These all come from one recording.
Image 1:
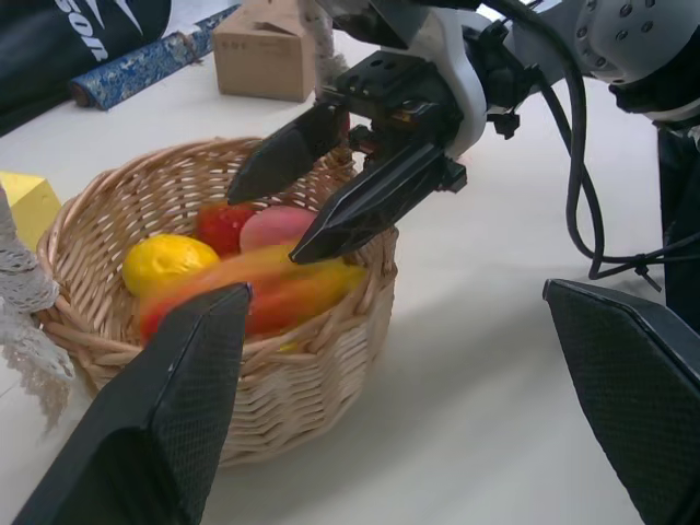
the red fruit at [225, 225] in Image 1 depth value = 0.315m
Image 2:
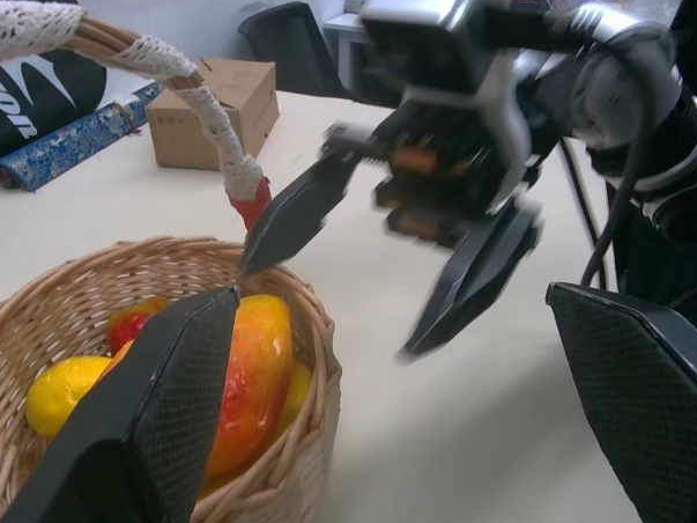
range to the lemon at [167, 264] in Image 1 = 0.275m
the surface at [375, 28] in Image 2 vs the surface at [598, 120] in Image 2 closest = the surface at [375, 28] in Image 2
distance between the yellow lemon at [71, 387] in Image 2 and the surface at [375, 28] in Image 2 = 0.251m
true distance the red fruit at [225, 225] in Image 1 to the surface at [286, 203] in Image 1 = 0.046m
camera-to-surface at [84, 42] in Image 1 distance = 0.631m
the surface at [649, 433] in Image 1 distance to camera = 0.067m
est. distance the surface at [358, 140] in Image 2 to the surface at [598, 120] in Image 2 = 0.122m
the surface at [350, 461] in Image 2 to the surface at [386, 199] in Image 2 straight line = 0.170m
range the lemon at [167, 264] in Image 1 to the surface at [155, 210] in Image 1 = 0.055m
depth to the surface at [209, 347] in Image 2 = 0.081m
